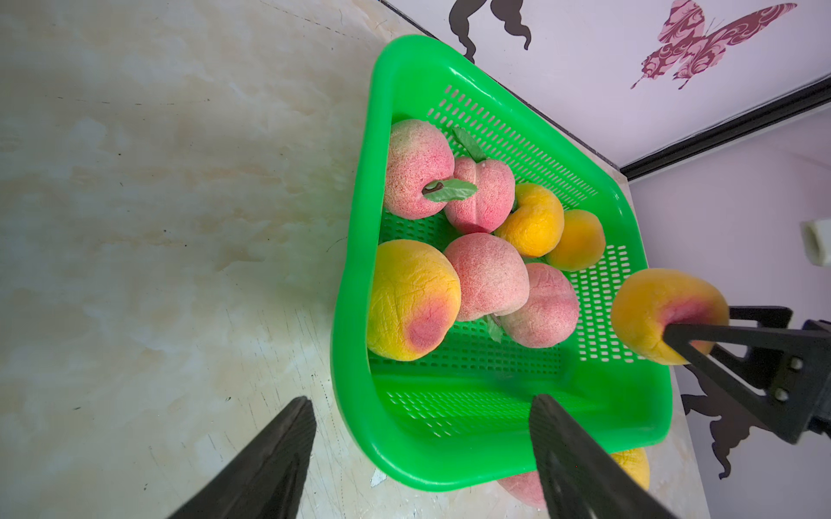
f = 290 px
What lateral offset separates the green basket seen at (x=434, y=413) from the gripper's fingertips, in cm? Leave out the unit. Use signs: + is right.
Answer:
+1.0
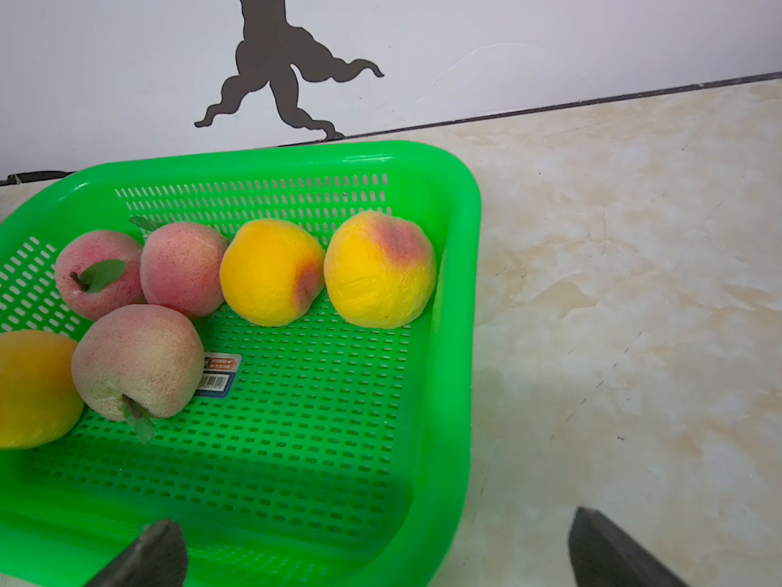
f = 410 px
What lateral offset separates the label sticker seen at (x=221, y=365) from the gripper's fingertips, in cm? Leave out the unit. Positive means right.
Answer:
-12.4
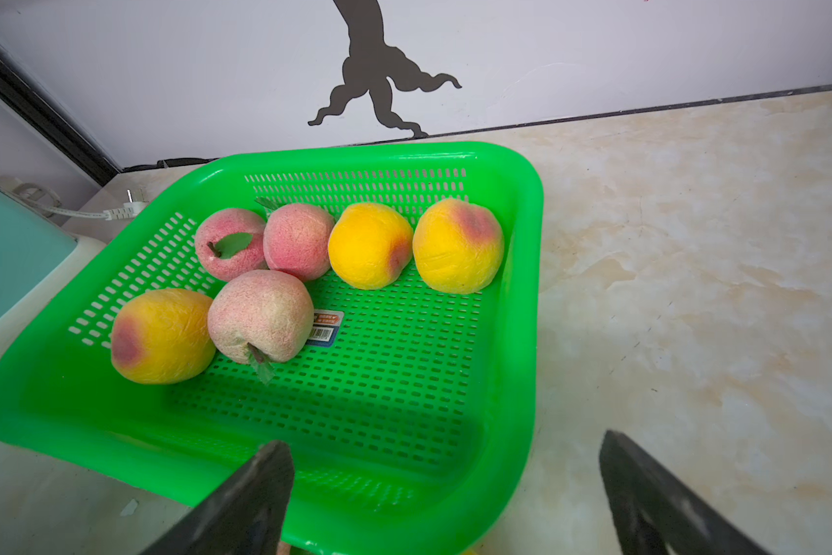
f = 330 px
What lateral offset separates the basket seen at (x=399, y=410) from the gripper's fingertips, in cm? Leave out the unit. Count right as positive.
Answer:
-3.7
